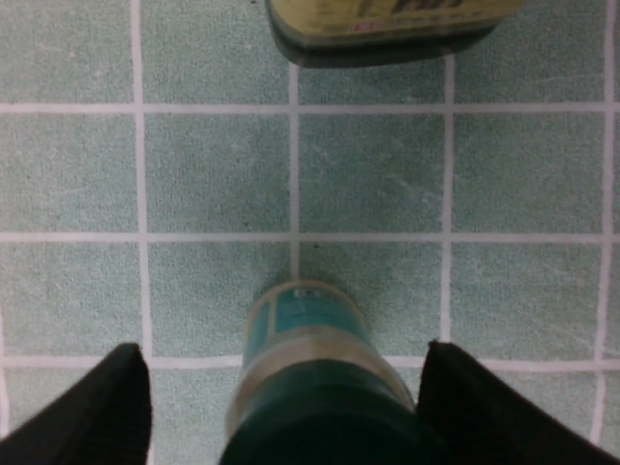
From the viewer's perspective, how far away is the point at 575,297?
0.655 ft

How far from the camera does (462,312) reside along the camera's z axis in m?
0.20

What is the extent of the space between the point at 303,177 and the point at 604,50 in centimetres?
10.5

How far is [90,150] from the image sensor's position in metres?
0.19

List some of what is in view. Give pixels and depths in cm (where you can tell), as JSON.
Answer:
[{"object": "tabletop", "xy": [64, 174], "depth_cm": 18.8}, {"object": "shaker", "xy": [309, 336]}]

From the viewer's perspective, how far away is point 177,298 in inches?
7.55

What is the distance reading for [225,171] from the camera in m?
0.19

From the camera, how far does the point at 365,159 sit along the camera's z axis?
19.3 cm

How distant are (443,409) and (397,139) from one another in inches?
4.26

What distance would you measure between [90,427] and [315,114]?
0.13m

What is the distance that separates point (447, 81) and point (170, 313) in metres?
0.12

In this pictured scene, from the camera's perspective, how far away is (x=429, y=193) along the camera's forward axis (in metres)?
0.20

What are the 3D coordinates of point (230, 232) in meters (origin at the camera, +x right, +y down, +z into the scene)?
(-0.026, 0.000, 0.192)

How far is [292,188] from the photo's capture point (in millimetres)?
192

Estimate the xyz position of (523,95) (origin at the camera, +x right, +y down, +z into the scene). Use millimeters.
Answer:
(69, -44, 195)
